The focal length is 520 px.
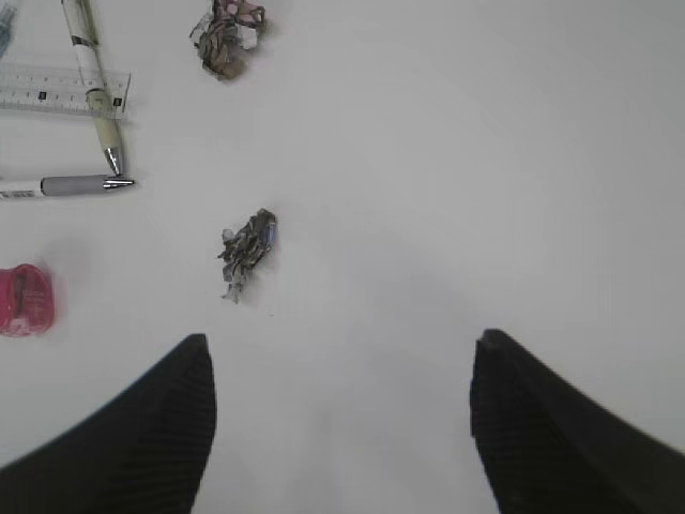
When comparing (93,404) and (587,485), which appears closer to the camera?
(587,485)

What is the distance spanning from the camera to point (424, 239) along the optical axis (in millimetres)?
301

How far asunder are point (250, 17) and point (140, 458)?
28.7 cm

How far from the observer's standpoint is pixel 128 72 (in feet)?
1.100

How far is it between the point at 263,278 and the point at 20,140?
0.607ft

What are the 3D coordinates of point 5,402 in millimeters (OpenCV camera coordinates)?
(-204, 99, 318)

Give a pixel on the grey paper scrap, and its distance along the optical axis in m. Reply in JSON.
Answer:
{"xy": [246, 247], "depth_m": 0.298}

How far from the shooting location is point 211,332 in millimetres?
309

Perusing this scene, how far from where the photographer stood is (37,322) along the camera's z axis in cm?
30.9

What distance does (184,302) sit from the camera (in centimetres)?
31.3

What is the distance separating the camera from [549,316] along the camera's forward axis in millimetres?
286

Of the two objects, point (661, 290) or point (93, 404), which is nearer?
point (661, 290)

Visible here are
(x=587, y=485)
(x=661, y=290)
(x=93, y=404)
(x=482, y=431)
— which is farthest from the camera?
(x=93, y=404)

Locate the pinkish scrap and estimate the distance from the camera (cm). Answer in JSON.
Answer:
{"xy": [226, 36], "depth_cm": 31.4}

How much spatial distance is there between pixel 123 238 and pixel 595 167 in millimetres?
279

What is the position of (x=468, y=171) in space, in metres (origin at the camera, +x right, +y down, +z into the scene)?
(0.071, -0.037, 0.303)

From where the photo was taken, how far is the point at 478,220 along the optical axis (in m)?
0.298

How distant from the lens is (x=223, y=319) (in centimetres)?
30.9

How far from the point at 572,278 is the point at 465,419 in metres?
0.096
